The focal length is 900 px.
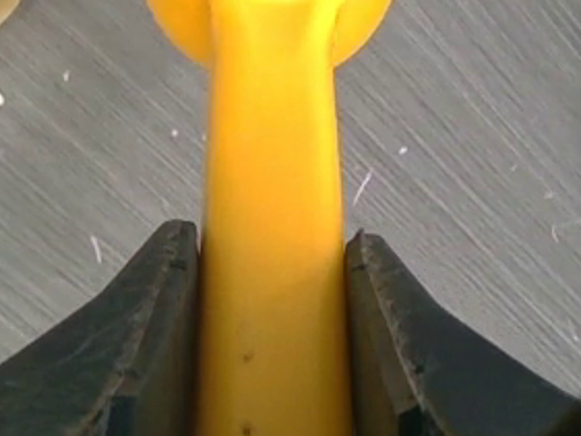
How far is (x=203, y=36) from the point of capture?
0.573 ft

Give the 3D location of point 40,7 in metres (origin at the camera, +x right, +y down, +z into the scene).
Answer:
(-0.086, -0.073, 0.304)

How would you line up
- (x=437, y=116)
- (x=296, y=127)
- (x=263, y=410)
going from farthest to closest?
1. (x=437, y=116)
2. (x=296, y=127)
3. (x=263, y=410)

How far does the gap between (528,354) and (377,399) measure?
0.354m

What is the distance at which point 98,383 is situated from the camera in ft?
0.273

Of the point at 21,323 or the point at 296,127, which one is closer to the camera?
the point at 296,127

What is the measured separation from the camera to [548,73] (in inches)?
16.43

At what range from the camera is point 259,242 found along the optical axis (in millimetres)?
133

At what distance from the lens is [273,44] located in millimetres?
157

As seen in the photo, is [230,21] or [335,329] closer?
[335,329]

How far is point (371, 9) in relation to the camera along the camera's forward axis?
0.179 m

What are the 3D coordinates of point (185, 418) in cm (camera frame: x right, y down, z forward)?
(-1.3, 2.4, 11.1)

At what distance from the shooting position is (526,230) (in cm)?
41.6

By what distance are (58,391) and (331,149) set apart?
0.249 feet

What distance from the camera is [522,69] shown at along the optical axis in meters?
0.410

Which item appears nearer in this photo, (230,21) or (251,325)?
(251,325)

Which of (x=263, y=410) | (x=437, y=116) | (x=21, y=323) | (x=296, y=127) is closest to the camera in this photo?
(x=263, y=410)

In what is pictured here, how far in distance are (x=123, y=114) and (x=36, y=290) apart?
6.8 centimetres

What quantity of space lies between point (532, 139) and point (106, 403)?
365mm

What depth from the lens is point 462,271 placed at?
40.0 cm

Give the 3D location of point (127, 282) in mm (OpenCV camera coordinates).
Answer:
(-21, 8, 115)

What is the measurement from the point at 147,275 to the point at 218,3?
0.214ft

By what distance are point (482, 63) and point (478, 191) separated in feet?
0.189
